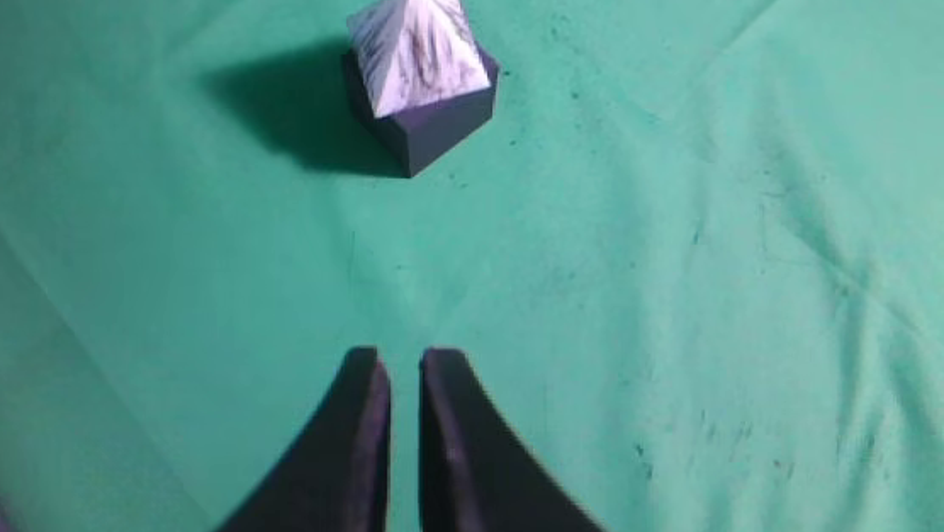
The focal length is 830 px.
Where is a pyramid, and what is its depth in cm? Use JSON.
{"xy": [413, 41], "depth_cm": 41.1}
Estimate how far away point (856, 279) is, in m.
0.43
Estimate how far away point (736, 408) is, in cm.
40.8
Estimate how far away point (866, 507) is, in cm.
38.5
